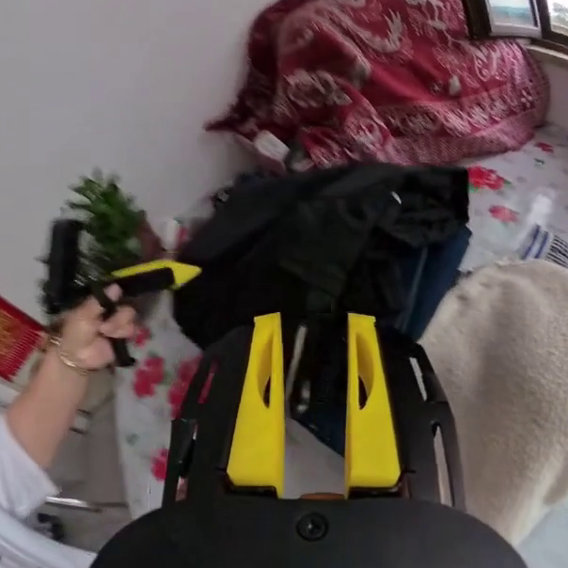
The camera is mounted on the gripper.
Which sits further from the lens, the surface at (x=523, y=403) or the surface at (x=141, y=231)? The surface at (x=141, y=231).
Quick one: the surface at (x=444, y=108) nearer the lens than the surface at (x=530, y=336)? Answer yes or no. No.
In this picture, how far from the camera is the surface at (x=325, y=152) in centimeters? 60.1 cm.
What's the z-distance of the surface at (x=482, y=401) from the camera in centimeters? 16.7 cm.
